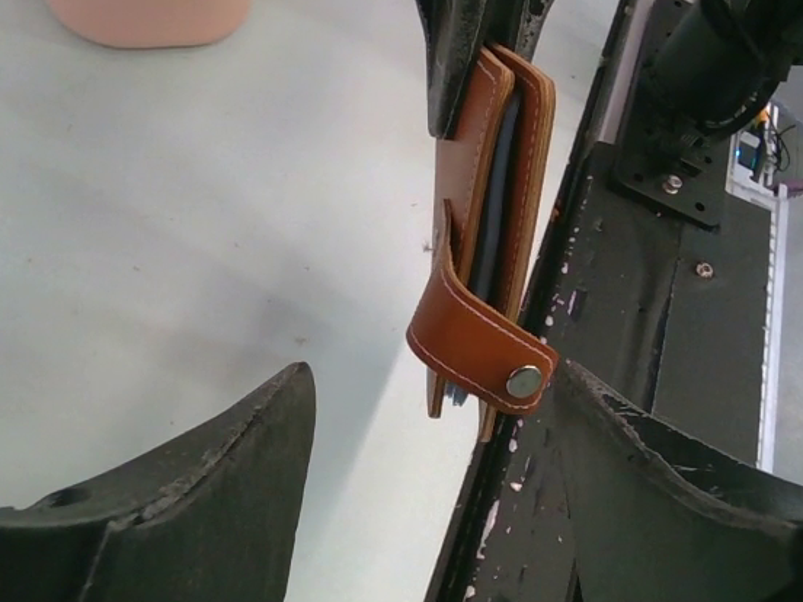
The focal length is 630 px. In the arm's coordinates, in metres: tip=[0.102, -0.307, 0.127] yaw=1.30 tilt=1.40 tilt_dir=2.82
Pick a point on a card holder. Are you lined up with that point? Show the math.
Card holder: at (480, 355)
Where the gripper would land, going straight down: (359, 485)
Error right in the image ≈ 0.012 m
Error up in the image ≈ 0.005 m
Image right, in the arm's axes = (cos(yaw), sin(yaw)) = (cos(1.30), sin(1.30)) = (0.267, 0.964)
Image up, in the arm's axes = (-sin(yaw), cos(yaw)) = (-0.964, 0.267)
Move = error right · image right + error up · image up = 0.012 · (0.267, 0.964) + 0.005 · (-0.964, 0.267) = (-0.002, 0.013) m
Goal = tip + move = (0.102, -0.307) + (-0.002, 0.013) = (0.100, -0.294) m
Distance to move = √((-0.002)² + 0.013²) = 0.013 m
Lined up (within 0.02 m)? 0.013 < 0.02, so yes
